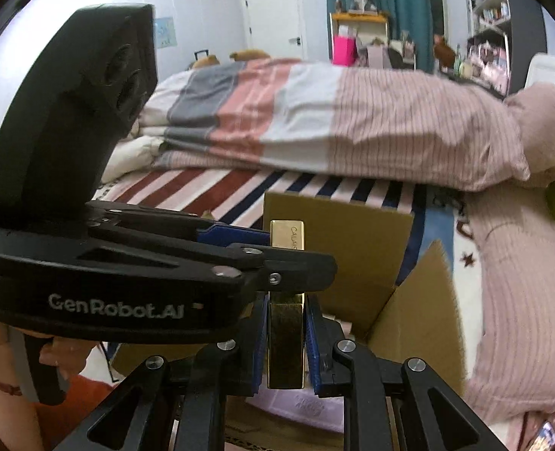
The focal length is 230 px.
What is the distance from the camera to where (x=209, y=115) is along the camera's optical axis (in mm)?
578

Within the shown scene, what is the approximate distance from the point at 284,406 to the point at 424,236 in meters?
0.36

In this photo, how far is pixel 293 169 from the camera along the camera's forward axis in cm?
53.7

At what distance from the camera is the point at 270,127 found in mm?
534

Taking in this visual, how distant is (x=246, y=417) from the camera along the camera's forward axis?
0.623 feet

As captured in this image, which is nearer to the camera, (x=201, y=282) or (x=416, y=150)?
(x=201, y=282)

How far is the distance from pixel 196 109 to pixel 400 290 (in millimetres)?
679

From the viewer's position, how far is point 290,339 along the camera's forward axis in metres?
0.10

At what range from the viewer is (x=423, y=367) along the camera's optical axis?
59 millimetres

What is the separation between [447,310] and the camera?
103mm

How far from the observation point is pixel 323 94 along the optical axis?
19.05 inches

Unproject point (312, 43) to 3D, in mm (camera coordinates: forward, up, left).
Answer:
(2279, 2307, -426)

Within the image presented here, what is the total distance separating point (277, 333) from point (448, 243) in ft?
1.30

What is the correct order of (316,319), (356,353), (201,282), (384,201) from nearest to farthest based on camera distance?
(201,282)
(356,353)
(316,319)
(384,201)

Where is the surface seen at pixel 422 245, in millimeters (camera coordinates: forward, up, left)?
(353, -32, -254)

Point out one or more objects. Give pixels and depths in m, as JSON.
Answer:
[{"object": "gold rectangular box", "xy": [286, 233], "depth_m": 0.118}, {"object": "open cardboard box", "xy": [362, 241], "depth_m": 0.187}]

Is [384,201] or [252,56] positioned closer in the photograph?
[384,201]

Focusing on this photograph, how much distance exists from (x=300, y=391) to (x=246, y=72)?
2.484 ft
